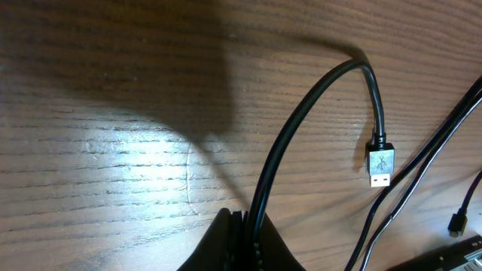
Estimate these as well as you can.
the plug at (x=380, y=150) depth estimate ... 15 cm.
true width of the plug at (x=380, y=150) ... 2 cm.
